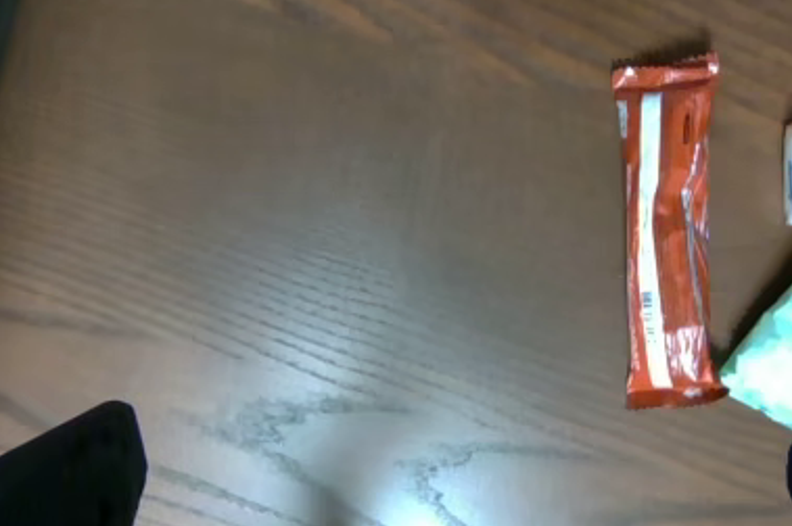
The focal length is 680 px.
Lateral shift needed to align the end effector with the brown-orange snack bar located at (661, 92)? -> Probably 9.8 centimeters to the right.
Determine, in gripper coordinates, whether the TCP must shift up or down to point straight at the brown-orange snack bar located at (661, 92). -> It's down.
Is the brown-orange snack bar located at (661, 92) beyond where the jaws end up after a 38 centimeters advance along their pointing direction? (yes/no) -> no
